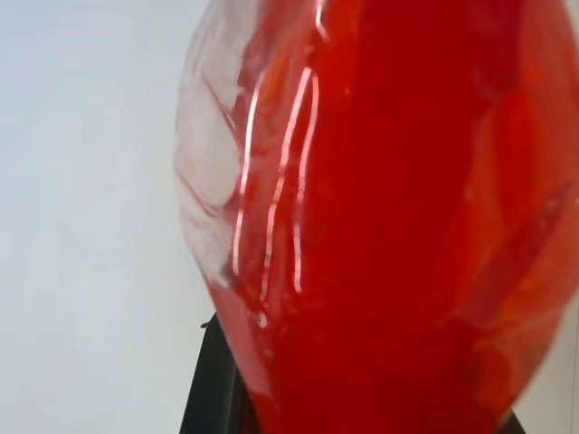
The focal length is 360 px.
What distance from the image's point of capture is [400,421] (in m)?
0.055

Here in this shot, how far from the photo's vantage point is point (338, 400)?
5.6cm

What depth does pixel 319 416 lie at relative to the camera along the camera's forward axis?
5.6 centimetres

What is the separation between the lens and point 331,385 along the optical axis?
0.057m

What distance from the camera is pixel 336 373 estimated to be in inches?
2.29

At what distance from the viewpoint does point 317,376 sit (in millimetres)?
58

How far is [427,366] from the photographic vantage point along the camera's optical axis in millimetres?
61

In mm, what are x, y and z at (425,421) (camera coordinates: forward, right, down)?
(56, 22, 32)

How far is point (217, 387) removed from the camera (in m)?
0.060

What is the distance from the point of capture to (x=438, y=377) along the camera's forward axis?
0.061m
